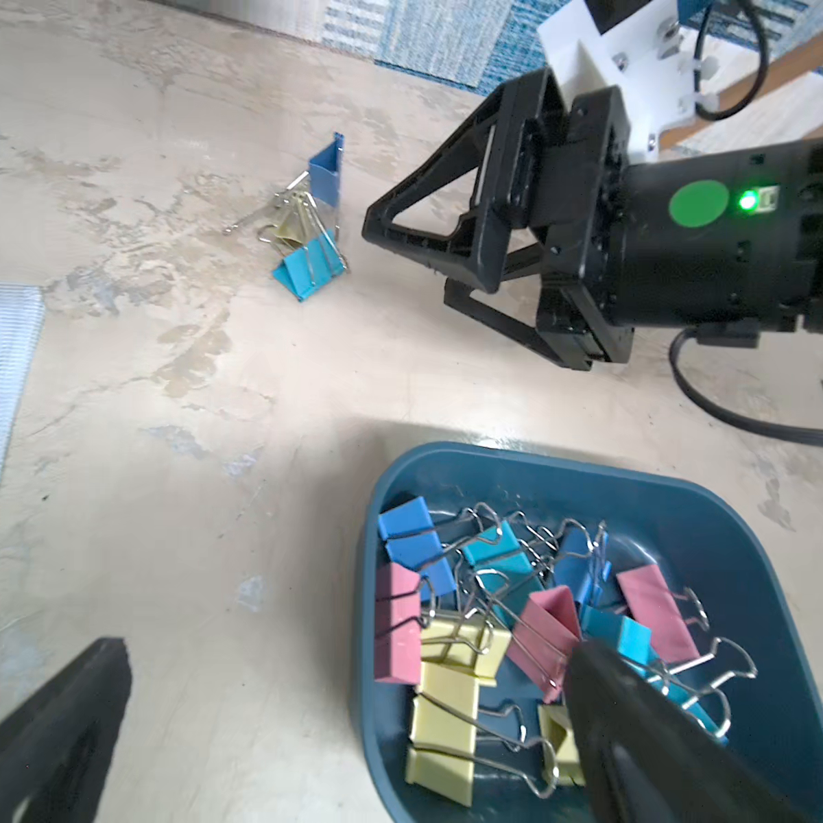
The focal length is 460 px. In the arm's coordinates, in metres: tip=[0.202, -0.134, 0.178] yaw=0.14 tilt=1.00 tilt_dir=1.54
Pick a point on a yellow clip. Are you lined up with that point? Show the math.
Yellow clip: at (445, 773)
Where the gripper would land if lowered straight down: (267, 668)
Offset right in the picture ~ 0.083 m
Offset up in the picture ~ -0.040 m
Picture right, in the arm's axes = (cos(yaw), sin(yaw)) = (cos(0.14), sin(0.14)) = (0.990, 0.140)
Picture up, in the arm's axes = (-sin(yaw), cos(yaw)) = (-0.140, 0.990)
Move = offset right * picture right + offset up * picture up = 0.083 * (0.990, 0.140) + (-0.040) * (-0.140, 0.990) = (0.088, -0.028) m
Goal = tip + move = (0.202, -0.134) + (0.088, -0.028) = (0.290, -0.162) m
Distance to move = sqrt(0.088**2 + (-0.028)**2) = 0.092 m
Lined up (within 0.02 m)? 0.092 >= 0.02, so no
